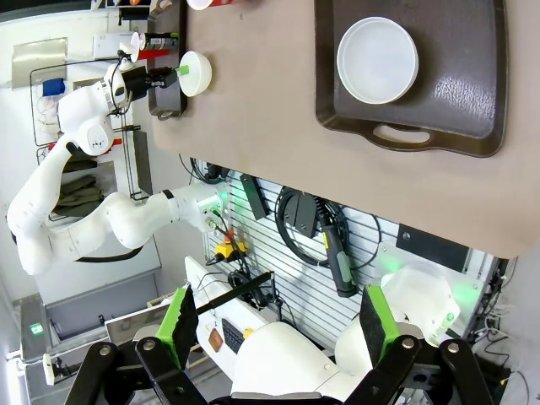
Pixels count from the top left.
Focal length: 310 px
[request] What's the depth of the spot at (x=206, y=101) in this frame?
[reply] 29.7 inches
[request] Depth comparison between the spot at (x=60, y=283) and the spot at (x=358, y=204): which is farther?
[reply] The spot at (x=60, y=283)
[request] For my depth test, please say which of the spot at (x=127, y=179) and the spot at (x=333, y=110) is the farther object.
[reply] The spot at (x=127, y=179)
[request] Can you tell me whether the spot at (x=98, y=304) or the spot at (x=278, y=71) is closer to the camera?
[reply] The spot at (x=278, y=71)
[request] The spot at (x=60, y=283) and the spot at (x=127, y=179): distance?
[reply] 77.4 inches
